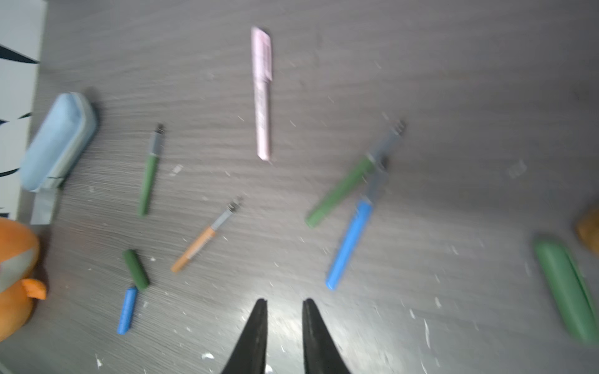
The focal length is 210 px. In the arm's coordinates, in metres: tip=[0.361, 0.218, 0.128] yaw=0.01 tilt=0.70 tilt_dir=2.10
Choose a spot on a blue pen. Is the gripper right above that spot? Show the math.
Blue pen: pixel (350, 246)
Spot straight below the gripper: (334, 263)
Gap right in the image ≈ 0.015 m
Gap up in the image ≈ 0.015 m
Image right, in the arm's axes = (cos(yaw), sin(yaw)) = (cos(0.01), sin(0.01)) = (1.000, 0.010)
Image up, in the arm's axes = (-sin(yaw), cos(yaw)) = (-0.010, 1.000)
Move = gap right × image right + gap up × image up = 0.015 × (1.000, 0.010) + 0.015 × (-0.010, 1.000) = (0.015, 0.015) m
Goal = tip + move = (0.361, 0.218) + (0.015, 0.015) = (0.376, 0.233) m
Length of the move = √(0.015² + 0.015²) = 0.021 m
Lined up (within 0.02 m)? 0.021 ≥ 0.02, so no
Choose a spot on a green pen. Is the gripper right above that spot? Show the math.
Green pen: pixel (341, 191)
Spot straight below the gripper: (334, 263)
Gap right in the image ≈ 0.008 m
Gap up in the image ≈ 0.062 m
Image right, in the arm's axes = (cos(yaw), sin(yaw)) = (cos(0.01), sin(0.01)) = (1.000, 0.010)
Image up, in the arm's axes = (-sin(yaw), cos(yaw)) = (-0.010, 1.000)
Move = gap right × image right + gap up × image up = 0.008 × (1.000, 0.010) + 0.062 × (-0.010, 1.000) = (0.007, 0.062) m
Goal = tip + move = (0.361, 0.218) + (0.007, 0.062) = (0.368, 0.280) m
Length of the move = √(0.007² + 0.062²) = 0.062 m
Lined up (within 0.02 m)? 0.062 ≥ 0.02, so no
